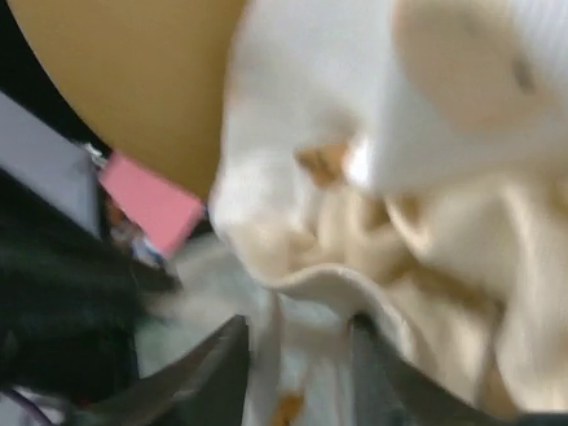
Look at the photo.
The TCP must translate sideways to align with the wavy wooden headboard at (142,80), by 0.056 meters to the left.
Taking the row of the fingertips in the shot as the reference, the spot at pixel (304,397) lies below it.
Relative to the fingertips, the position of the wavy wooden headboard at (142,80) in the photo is higher.
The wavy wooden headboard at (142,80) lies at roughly 0.174 meters from the camera.
